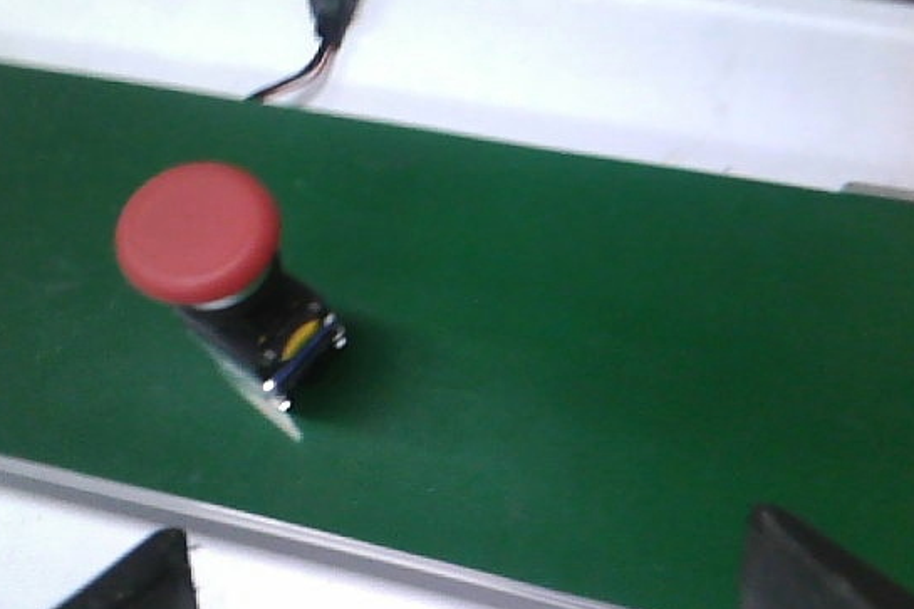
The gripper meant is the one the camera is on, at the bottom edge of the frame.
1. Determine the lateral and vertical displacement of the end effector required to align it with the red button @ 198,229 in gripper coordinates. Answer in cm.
6.1 centimetres to the left / 3.3 centimetres up
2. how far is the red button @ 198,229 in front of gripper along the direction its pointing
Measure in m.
roughly 0.082 metres
